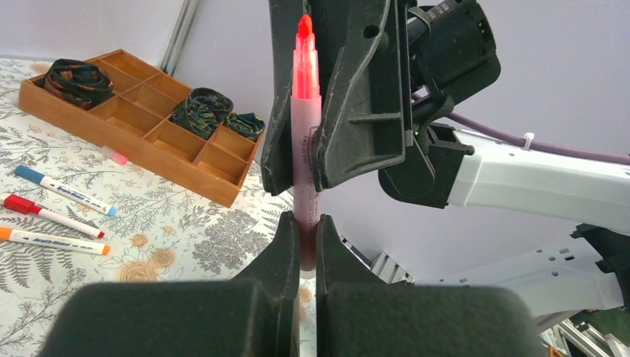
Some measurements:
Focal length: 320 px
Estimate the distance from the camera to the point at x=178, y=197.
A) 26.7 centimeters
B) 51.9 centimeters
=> B)
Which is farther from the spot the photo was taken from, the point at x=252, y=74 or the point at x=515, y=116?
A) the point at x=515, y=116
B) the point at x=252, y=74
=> B)
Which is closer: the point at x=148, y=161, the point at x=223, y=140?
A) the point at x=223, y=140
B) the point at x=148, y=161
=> B)
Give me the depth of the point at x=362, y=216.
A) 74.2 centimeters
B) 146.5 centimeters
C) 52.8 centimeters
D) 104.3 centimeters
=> A)
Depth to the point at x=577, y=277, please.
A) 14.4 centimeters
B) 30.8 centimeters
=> B)
